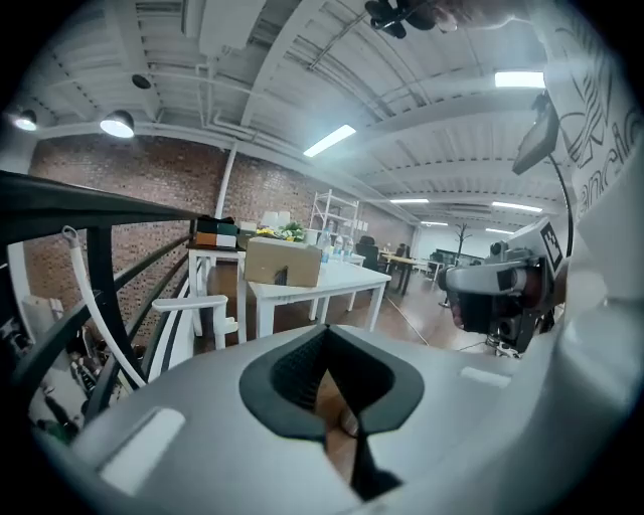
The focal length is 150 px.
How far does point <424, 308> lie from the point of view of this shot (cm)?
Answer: 233.0
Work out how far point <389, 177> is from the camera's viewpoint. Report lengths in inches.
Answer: 142.4
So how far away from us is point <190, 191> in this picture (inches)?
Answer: 81.5
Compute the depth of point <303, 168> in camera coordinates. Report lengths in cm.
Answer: 327.0
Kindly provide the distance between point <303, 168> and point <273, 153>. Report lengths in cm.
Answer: 77.7
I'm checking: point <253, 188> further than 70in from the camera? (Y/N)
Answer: Y
